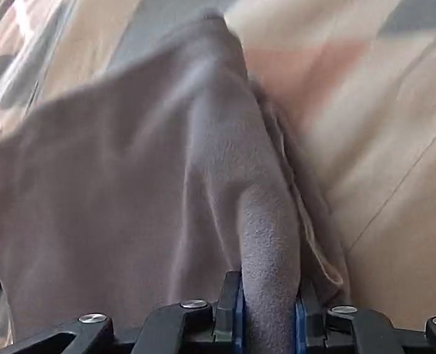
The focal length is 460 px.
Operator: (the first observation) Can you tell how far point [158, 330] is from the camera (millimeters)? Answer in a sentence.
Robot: Its depth is about 88 millimetres.
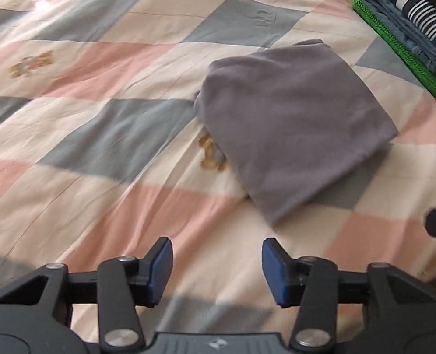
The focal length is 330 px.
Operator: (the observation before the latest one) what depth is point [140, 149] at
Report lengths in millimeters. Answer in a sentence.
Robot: The depth is 186 millimetres.
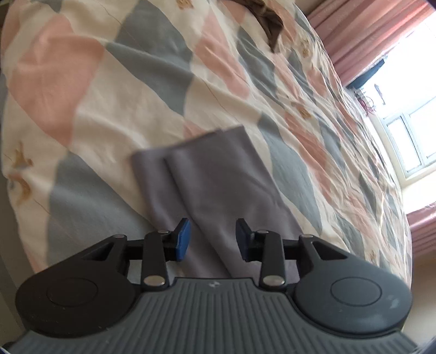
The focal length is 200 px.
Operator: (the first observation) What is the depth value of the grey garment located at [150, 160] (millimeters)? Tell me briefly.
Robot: Around 182 millimetres.
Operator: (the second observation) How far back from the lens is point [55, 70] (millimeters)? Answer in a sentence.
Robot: It's about 456 millimetres away.
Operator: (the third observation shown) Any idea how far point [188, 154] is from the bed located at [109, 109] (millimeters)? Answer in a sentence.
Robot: They're about 92 millimetres apart.
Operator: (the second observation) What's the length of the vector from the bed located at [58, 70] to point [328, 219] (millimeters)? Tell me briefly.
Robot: About 447 millimetres.
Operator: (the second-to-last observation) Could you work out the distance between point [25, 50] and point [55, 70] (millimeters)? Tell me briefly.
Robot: Looks like 93 millimetres.
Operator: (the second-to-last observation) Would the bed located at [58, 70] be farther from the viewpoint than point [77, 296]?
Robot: yep
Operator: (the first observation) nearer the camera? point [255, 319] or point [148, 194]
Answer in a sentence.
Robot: Pretty sure it's point [255, 319].
